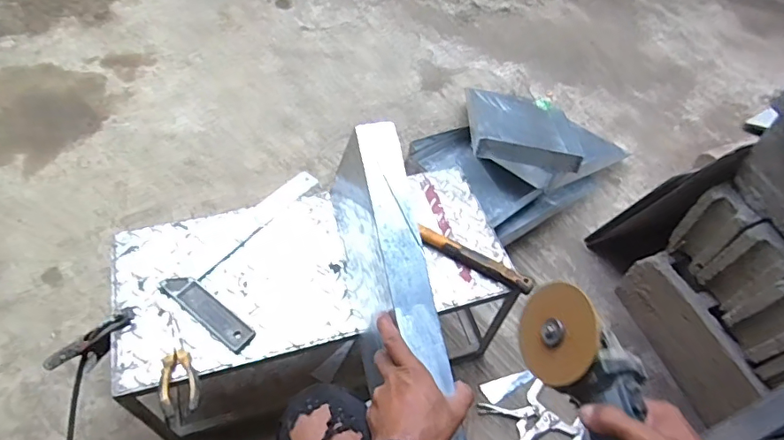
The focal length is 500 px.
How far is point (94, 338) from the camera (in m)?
0.772
